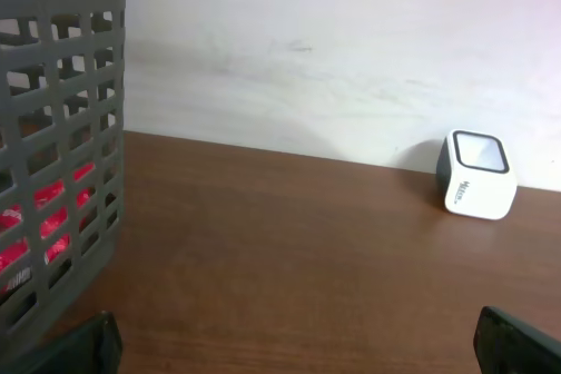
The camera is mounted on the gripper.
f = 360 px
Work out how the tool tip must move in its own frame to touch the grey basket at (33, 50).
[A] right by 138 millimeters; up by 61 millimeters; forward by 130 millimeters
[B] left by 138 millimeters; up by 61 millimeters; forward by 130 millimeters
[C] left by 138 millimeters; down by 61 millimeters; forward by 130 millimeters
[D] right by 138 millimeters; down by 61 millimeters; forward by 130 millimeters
B
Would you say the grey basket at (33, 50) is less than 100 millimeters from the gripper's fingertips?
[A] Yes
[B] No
B
